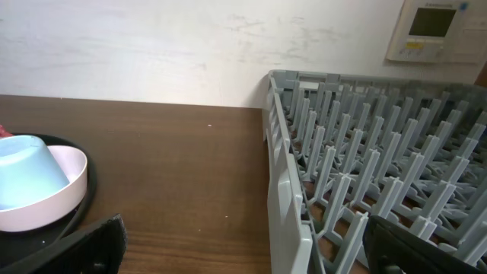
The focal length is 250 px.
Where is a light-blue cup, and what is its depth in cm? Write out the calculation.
Position in the image: (33, 177)
Endpoints: (34, 136), (34, 202)
Apparent size = 202 - 136 = 66 px
Actual size ≈ 7.4 cm
Depth = focal length * actual size / apparent size = 250 * 7.4 / 66 = 28.0 cm
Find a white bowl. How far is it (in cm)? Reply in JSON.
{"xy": [20, 219], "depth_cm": 25.8}
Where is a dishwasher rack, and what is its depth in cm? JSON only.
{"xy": [373, 140], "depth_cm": 41.4}
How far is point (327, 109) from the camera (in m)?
0.557
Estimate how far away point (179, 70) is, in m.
0.578
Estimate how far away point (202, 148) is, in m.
0.452
